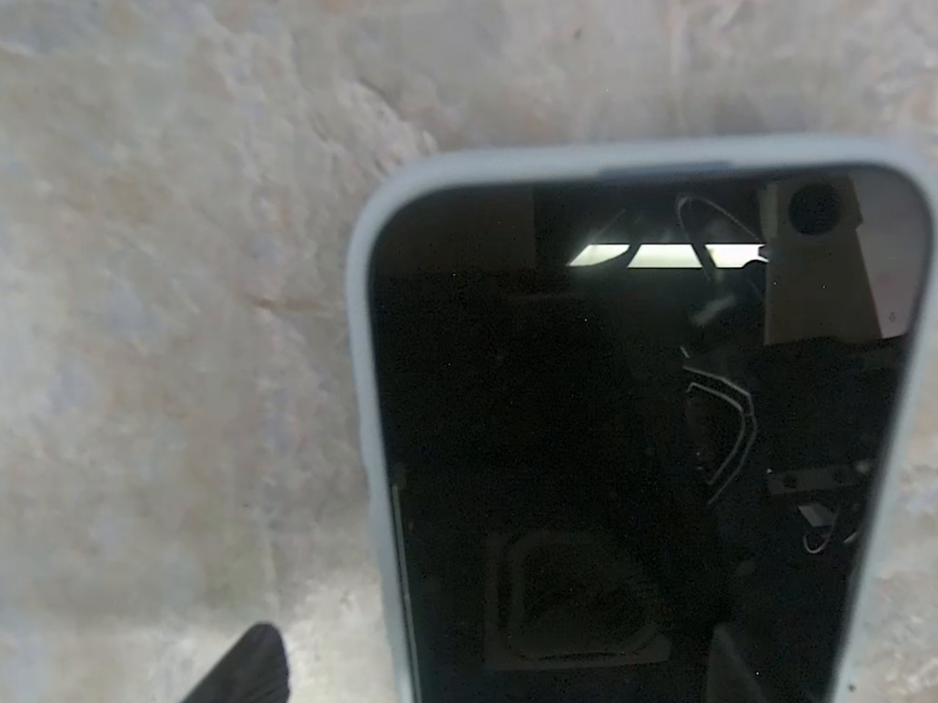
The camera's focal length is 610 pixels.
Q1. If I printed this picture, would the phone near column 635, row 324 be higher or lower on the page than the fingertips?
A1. higher

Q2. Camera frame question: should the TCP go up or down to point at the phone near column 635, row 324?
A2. up

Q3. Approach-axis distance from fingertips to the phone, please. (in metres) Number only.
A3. 0.012

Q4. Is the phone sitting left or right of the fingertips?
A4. right

